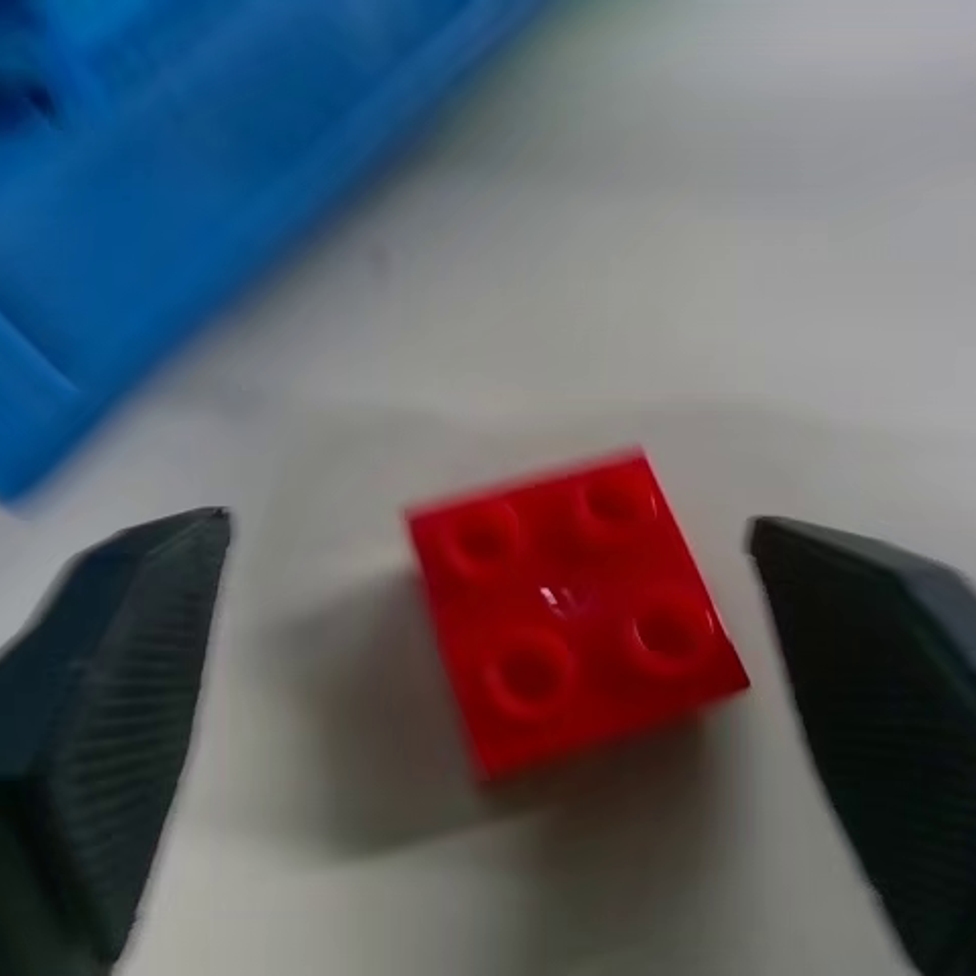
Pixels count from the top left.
Width of the red block @ x=570, y=604 please.
1.3 inches
Give me the depth of the red block @ x=570, y=604.
3.8 inches
